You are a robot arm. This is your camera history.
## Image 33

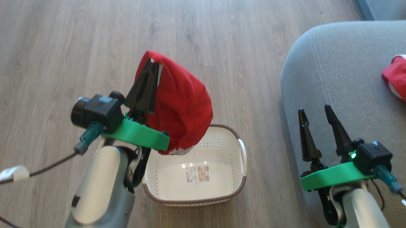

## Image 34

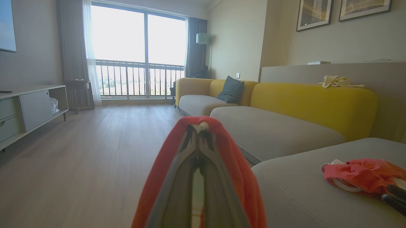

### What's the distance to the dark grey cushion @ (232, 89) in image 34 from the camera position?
7 ft

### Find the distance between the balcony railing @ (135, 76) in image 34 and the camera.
11 ft

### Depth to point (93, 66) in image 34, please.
9 ft

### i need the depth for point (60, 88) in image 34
6 ft

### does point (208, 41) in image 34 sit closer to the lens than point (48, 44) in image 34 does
no

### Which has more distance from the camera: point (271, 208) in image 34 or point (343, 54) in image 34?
point (343, 54) in image 34

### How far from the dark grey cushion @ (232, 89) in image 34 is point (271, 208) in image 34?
6 ft

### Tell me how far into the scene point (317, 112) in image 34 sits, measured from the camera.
4 ft

